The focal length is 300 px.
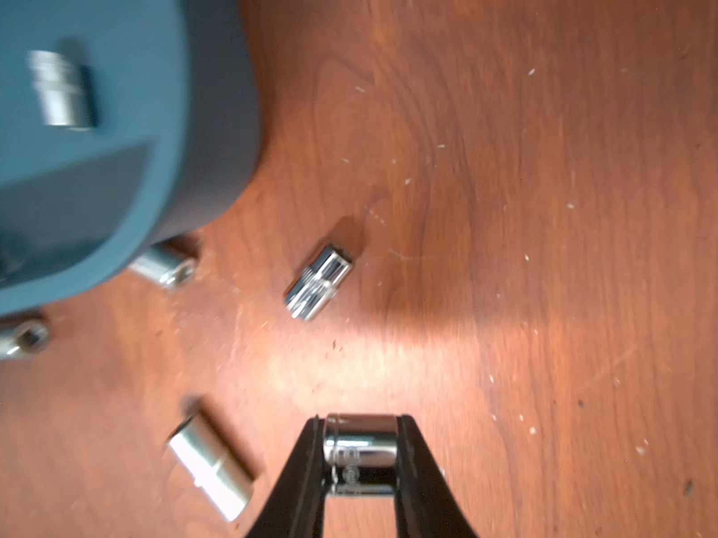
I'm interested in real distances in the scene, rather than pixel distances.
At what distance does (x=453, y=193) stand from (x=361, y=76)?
0.055 metres

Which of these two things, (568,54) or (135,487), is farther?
(135,487)

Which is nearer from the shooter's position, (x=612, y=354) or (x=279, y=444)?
(x=612, y=354)

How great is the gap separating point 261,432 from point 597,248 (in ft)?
0.563

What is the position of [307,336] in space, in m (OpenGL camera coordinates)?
(-0.023, -0.029, -0.140)

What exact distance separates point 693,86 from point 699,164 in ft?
0.086

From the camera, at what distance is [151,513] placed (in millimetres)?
176

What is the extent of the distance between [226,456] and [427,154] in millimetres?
162

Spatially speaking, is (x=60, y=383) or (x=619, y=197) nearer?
(x=619, y=197)

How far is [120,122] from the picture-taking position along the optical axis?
0.128 metres

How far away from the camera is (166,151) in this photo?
6.2 centimetres

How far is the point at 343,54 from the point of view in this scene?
0.372ft

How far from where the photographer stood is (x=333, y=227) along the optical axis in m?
0.128

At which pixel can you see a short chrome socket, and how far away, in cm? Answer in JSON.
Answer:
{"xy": [361, 449], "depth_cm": 8.0}

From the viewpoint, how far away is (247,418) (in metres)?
0.154

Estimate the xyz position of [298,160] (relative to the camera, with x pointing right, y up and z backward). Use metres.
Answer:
(-0.025, 0.041, -0.124)

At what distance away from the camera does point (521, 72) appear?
0.355 feet

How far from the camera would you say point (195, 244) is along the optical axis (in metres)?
0.137
